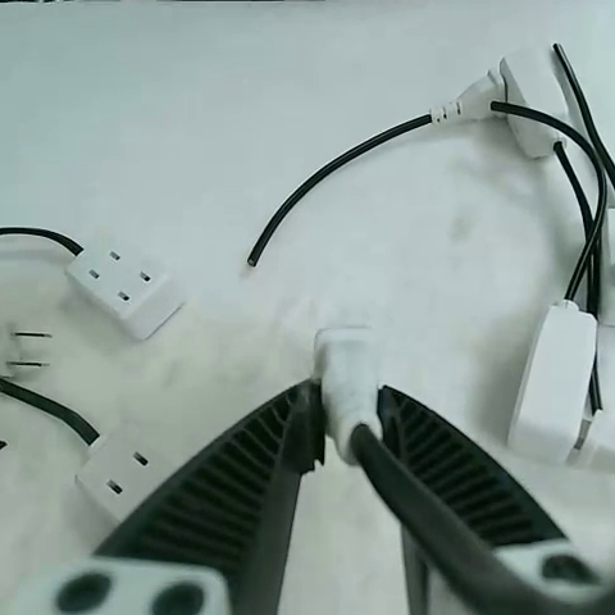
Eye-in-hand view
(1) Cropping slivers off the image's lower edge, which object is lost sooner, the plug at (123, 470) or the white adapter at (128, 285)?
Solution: The plug
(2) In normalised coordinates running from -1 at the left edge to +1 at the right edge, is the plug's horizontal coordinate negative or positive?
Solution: Negative
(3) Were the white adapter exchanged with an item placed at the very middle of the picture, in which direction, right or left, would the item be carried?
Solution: Left
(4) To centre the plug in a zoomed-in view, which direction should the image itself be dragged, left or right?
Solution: Right
